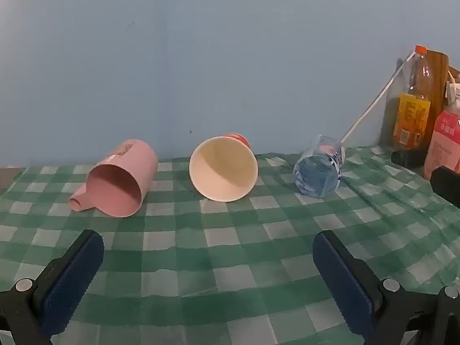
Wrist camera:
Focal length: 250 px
In the picture, would the pink cup located at x=116, y=187 be moved right or left to get to the orange paper cup located at x=223, y=163?

Right.

Is the 0.05 m opening of the gripper too small for the orange paper cup located at x=223, y=163?

Yes.

